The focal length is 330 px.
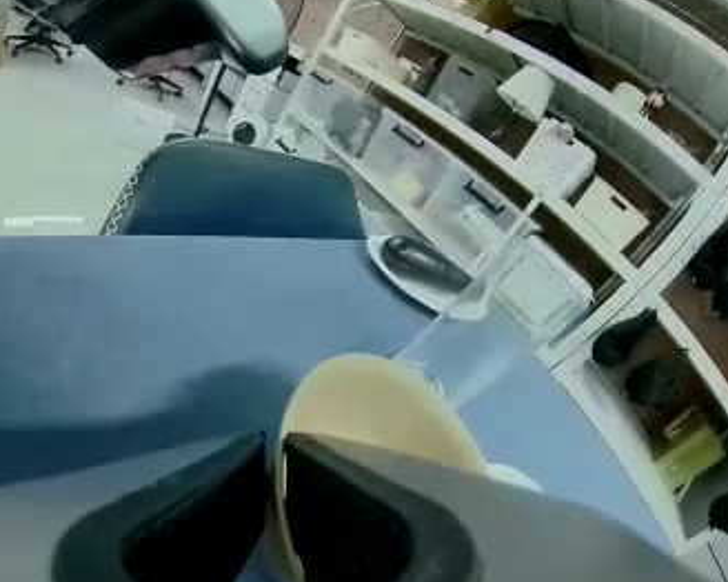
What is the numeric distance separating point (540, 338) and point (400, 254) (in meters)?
0.182

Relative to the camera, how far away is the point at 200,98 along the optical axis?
8.887 ft

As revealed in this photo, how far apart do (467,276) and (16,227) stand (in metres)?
1.547

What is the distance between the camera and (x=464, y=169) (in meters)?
1.264

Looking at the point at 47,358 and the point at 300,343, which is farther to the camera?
the point at 300,343

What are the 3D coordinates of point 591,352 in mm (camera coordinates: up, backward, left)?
(-224, -1153, -827)

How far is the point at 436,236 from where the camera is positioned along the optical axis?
1435 mm

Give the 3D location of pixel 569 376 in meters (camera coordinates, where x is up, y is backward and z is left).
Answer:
(-0.319, -1.202, -0.771)

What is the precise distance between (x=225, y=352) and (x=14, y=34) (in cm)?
399.4

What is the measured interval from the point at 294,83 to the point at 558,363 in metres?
2.292

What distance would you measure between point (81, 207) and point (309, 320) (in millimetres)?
1523

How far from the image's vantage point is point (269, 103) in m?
2.058

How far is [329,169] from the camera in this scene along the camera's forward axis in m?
0.398

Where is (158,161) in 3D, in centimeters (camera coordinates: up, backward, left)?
(10.9, -23.2, 16.8)

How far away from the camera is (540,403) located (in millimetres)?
384

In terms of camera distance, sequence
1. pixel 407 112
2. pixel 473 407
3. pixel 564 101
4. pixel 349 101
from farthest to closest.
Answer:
pixel 407 112 > pixel 349 101 > pixel 564 101 > pixel 473 407

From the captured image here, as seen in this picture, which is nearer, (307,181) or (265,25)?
(265,25)

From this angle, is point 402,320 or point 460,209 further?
point 460,209

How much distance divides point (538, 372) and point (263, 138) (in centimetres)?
197.7

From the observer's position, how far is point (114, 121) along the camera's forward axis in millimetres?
1440

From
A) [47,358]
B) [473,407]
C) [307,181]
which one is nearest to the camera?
[47,358]

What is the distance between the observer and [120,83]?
2079 mm

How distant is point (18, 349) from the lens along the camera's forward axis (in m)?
0.099
